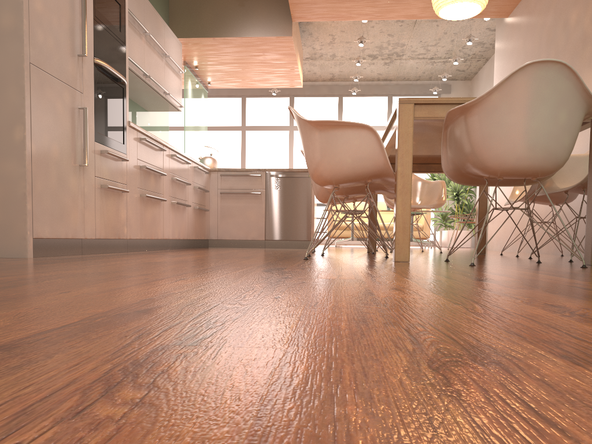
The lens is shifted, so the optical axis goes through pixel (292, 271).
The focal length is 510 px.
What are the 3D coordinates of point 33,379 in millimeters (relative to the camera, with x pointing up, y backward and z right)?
(-79, -374, -190)

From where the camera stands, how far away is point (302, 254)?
3724 millimetres

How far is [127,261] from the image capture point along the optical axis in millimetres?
2242

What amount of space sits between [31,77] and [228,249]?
2722 mm

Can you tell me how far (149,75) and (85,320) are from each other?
4.53 meters

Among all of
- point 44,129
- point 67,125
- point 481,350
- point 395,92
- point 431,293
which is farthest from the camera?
point 395,92

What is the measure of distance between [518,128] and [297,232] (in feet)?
12.0

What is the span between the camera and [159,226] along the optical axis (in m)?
4.16

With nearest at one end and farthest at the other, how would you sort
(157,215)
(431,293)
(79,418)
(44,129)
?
1. (79,418)
2. (431,293)
3. (44,129)
4. (157,215)

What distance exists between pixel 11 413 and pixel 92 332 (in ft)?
0.88

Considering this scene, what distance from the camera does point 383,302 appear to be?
871 mm

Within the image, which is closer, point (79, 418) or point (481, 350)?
point (79, 418)

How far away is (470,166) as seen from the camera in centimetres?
246

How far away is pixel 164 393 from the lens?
34 cm

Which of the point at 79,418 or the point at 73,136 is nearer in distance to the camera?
the point at 79,418

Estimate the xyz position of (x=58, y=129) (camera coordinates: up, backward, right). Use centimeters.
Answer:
(72, -260, -119)

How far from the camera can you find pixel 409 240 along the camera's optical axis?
256cm

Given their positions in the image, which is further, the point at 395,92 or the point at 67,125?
the point at 395,92

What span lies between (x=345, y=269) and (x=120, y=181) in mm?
2094

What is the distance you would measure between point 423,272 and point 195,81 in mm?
6984

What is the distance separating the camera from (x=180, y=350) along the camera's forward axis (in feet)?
1.57

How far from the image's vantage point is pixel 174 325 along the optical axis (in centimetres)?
62

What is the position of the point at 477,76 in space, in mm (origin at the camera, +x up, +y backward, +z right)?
(3821, -9970, 3616)
